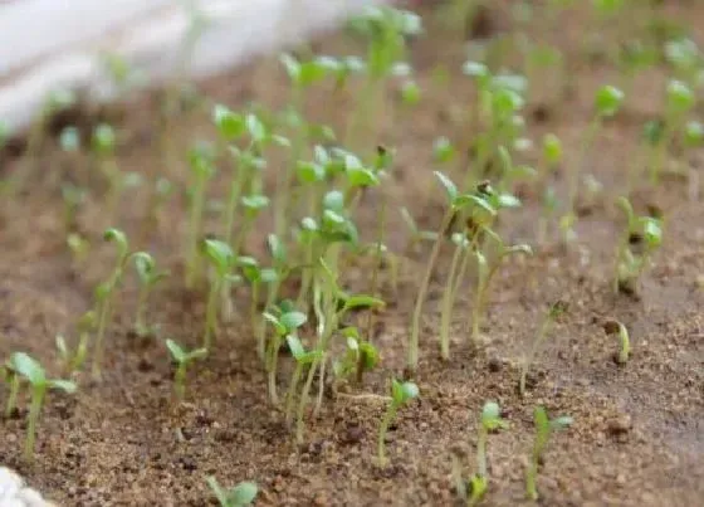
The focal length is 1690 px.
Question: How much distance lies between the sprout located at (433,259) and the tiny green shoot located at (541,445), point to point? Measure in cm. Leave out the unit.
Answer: 5.3

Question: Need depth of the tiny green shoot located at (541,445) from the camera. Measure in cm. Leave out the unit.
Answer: 34.1

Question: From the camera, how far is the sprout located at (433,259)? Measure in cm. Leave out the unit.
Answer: 37.3

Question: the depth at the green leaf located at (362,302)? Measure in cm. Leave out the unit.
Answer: 35.7

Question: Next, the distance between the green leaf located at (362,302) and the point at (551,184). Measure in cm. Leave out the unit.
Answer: 11.3

